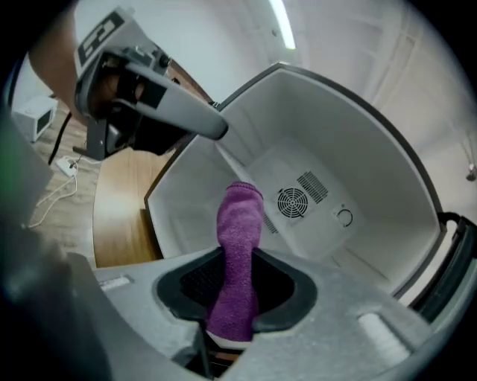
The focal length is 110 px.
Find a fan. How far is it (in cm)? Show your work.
Location: (292, 200)
Edges: (277, 203), (308, 203)
Apparent size = 308 - 277 = 31 px
Actual size ≈ 8.3 cm
Depth = focal length · actual size / apparent size = 110 · 8.3 / 31 = 29.5 cm
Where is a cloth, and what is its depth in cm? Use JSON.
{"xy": [239, 238], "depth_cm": 10.0}
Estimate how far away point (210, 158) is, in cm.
25.2
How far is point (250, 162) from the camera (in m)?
0.348
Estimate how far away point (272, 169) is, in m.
0.335
